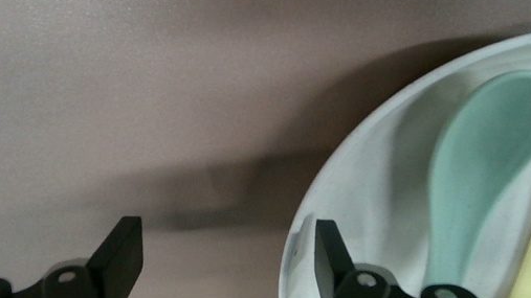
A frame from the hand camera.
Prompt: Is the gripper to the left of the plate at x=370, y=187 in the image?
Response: yes

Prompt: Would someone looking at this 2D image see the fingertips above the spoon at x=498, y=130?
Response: no

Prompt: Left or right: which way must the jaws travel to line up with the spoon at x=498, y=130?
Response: right

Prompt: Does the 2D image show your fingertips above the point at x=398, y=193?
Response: no

